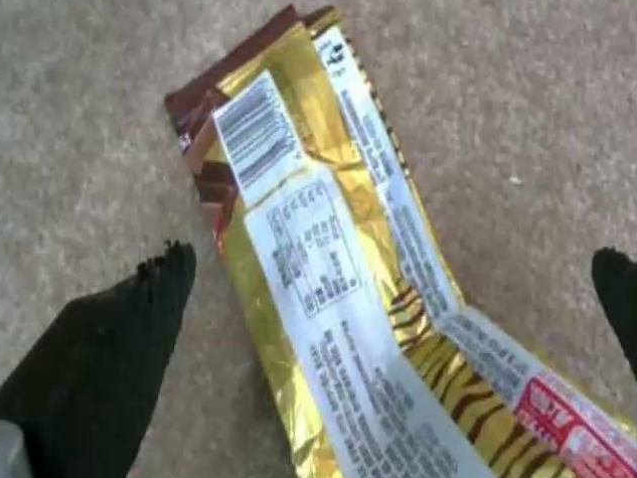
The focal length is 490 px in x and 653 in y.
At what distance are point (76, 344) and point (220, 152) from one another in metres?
0.114

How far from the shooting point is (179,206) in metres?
0.194

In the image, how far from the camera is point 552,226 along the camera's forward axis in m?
0.183

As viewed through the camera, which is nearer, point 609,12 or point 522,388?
point 522,388

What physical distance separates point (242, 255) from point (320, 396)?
49 millimetres

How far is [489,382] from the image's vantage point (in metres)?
0.146

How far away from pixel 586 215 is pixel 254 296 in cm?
13.0

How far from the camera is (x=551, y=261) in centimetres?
17.9

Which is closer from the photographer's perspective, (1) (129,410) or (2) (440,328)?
(1) (129,410)

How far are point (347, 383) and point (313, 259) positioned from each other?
0.035m

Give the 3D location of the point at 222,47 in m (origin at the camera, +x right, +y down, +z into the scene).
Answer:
(-0.040, -0.061, 0.213)

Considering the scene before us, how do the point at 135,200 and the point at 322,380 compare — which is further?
the point at 135,200

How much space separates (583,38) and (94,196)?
0.210m

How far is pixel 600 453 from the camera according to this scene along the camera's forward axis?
0.420 ft

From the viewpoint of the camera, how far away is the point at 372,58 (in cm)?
20.9

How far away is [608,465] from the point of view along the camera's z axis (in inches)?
4.95

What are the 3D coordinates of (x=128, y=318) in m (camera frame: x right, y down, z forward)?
(-0.035, 0.011, 0.094)

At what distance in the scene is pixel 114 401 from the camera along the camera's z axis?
3.50 inches

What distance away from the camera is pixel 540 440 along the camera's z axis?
0.437 ft

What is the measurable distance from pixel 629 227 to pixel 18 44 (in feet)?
0.852

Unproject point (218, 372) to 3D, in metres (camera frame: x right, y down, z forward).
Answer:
(-0.035, 0.036, 0.177)

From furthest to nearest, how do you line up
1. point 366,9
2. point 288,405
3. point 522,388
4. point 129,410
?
point 366,9 > point 288,405 > point 522,388 > point 129,410

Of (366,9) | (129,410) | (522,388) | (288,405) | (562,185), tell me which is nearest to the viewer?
(129,410)
